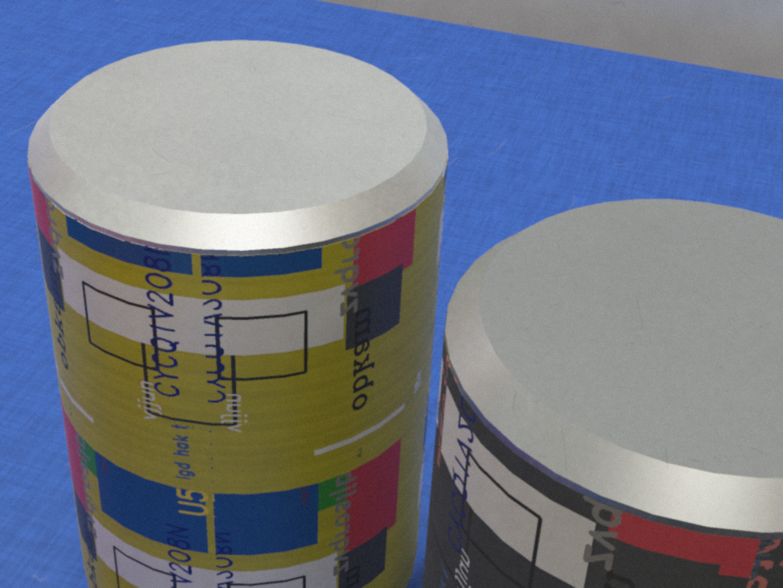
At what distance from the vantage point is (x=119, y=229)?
0.197 m

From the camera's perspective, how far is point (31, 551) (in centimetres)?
28.2

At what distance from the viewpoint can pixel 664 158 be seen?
44.7 centimetres

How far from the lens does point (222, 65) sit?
0.239m

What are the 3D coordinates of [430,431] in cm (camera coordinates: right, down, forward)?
(1.0, 3.5, 32.2)

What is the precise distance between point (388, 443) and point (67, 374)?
0.060 meters

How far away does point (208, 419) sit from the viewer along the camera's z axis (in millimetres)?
214

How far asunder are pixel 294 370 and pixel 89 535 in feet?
0.233

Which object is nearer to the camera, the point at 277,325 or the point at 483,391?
the point at 483,391

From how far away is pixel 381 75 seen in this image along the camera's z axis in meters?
0.238

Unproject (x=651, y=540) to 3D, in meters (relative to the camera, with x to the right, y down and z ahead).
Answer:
(0.028, 0.027, 0.136)

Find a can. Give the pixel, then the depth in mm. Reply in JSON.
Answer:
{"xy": [242, 313], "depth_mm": 201}

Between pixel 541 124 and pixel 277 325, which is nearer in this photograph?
pixel 277 325

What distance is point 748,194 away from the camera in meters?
0.429

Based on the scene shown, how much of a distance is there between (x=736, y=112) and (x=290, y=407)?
318 millimetres

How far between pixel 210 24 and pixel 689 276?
0.396 m

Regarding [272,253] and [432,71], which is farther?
[432,71]

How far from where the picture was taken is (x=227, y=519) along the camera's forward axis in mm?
227
